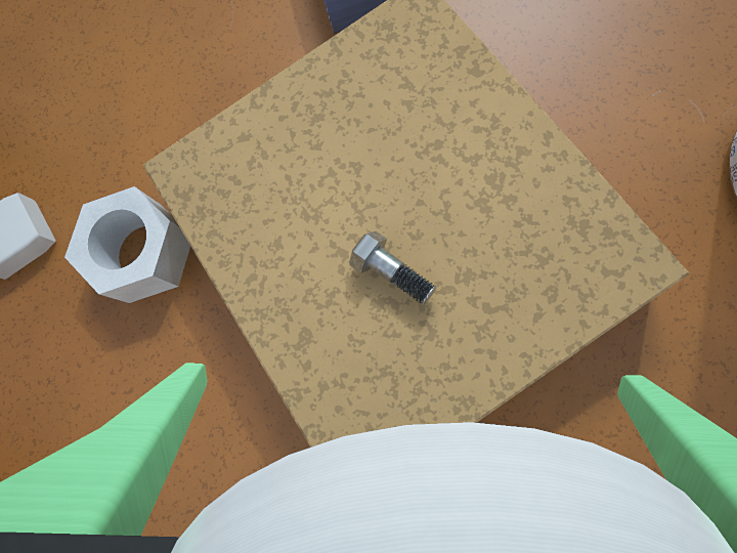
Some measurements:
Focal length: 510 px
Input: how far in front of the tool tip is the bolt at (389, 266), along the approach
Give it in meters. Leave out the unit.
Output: 0.054
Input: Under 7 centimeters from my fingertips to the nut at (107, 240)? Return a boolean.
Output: false
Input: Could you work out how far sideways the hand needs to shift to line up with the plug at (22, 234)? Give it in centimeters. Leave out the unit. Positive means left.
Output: 15.7
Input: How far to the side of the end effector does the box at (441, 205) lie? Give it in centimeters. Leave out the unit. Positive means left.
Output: -1.4
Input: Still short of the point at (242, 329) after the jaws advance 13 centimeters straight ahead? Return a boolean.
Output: false
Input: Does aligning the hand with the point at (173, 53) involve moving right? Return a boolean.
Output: false
